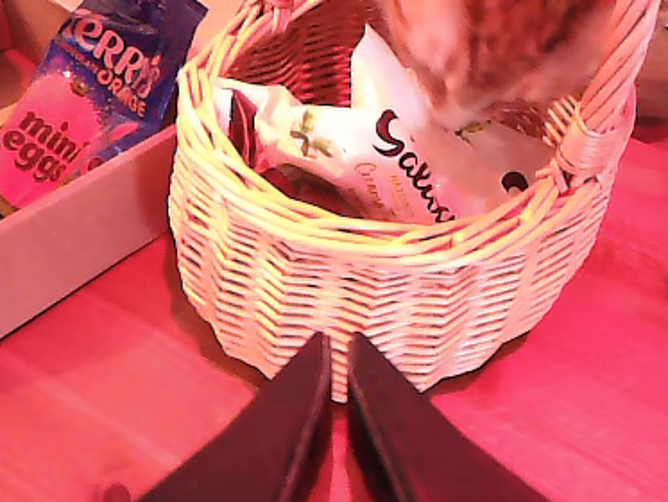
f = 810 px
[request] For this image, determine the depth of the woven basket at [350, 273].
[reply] 29.2cm
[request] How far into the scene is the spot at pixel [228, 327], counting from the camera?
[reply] 35.3cm
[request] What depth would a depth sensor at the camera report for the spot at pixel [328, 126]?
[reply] 32.0cm
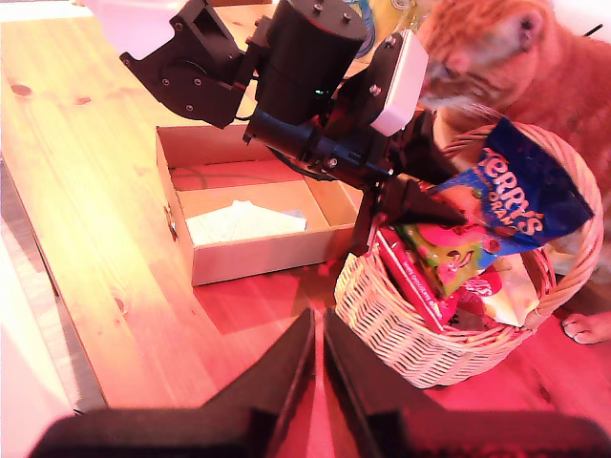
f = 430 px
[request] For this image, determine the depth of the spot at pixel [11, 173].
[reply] 50.9cm
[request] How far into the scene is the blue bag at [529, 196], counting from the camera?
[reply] 31.7cm
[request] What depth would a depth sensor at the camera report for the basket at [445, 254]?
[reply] 35.6cm
